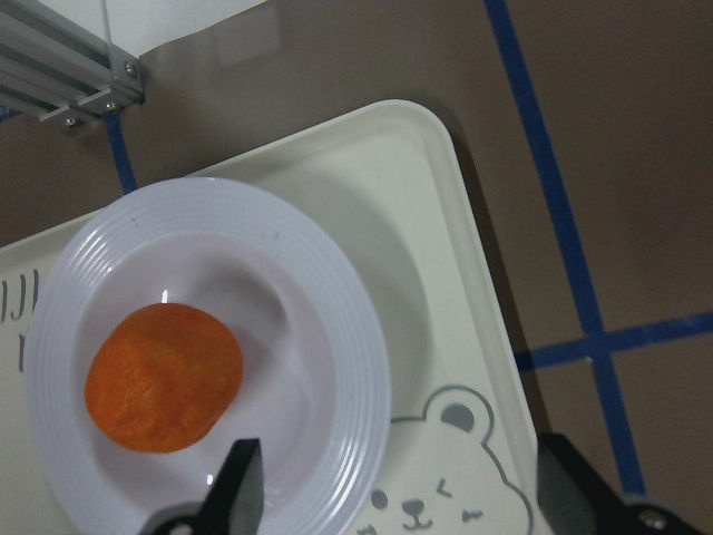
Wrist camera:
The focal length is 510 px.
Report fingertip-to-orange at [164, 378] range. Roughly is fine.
About 13 centimetres.
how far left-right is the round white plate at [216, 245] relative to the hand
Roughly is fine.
Close to 9 centimetres left.
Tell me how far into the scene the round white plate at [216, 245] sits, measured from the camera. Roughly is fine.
I'd say 28 centimetres.
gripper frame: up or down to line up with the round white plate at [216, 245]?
It's up.
